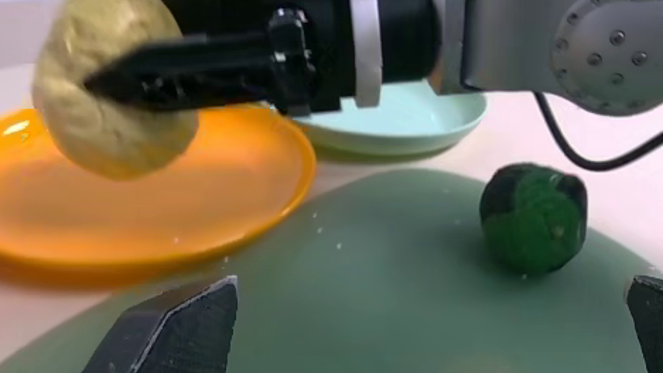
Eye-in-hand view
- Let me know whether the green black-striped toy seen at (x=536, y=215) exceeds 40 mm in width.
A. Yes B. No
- A.
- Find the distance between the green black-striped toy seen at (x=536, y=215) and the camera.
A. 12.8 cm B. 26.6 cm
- B.
